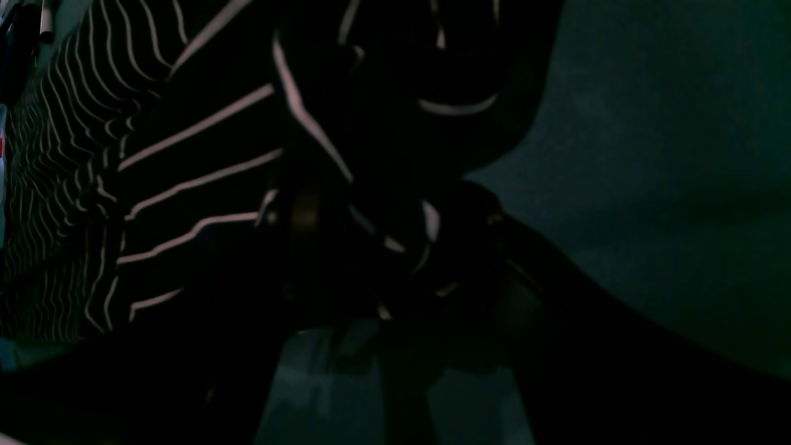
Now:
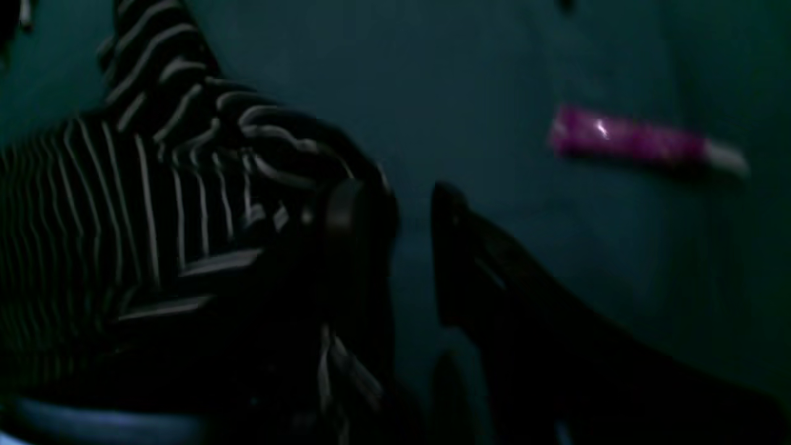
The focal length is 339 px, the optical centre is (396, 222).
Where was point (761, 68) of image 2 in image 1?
out of view
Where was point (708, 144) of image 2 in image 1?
out of view
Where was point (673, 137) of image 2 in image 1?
out of view
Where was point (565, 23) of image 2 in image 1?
out of view
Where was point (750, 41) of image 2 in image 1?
out of view
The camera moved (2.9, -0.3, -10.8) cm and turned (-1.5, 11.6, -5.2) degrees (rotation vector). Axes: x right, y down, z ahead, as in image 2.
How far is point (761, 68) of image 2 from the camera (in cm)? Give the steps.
Match in image 1: out of view, so can't triangulate
Depth by eye ≈ 16.8 cm
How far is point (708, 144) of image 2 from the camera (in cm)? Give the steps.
Match in image 1: out of view, so can't triangulate
Depth by eye ≈ 17.3 cm
